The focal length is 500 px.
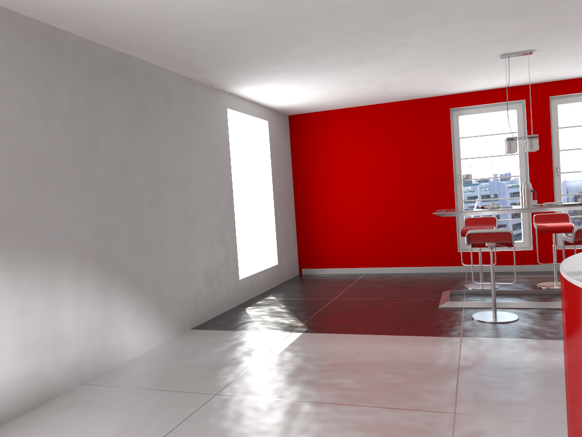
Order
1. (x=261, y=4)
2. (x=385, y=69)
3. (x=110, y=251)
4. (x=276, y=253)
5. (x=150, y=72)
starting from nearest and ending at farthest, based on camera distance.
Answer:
(x=261, y=4) < (x=110, y=251) < (x=150, y=72) < (x=385, y=69) < (x=276, y=253)

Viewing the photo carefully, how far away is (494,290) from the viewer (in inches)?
186

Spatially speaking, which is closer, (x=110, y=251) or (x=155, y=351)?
(x=110, y=251)

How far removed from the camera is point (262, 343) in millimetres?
4420

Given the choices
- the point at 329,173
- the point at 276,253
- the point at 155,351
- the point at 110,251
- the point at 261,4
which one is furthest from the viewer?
the point at 329,173

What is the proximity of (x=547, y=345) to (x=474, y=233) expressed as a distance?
45.3 inches

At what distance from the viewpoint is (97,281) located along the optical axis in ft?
12.8

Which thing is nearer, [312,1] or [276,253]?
[312,1]

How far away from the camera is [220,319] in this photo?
5460 mm

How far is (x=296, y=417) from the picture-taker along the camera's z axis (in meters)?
2.89

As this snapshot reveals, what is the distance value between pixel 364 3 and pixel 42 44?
2.27 meters

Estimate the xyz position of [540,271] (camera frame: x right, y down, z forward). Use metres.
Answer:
(3.48, 0.74, 7.02)

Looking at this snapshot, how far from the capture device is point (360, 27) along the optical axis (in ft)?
13.4

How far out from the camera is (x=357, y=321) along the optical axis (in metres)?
4.96

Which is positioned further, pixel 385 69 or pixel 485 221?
pixel 485 221

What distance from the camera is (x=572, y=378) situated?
1.98 metres

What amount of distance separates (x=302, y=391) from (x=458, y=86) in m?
5.06

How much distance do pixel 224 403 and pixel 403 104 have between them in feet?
18.6

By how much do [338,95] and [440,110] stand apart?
1653 millimetres

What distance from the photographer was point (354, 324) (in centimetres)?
488

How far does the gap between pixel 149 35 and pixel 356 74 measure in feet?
8.37

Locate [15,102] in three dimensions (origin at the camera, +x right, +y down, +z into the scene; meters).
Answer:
(-1.79, -0.76, 3.28)

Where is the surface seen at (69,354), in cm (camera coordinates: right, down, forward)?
(-158, 97, 359)
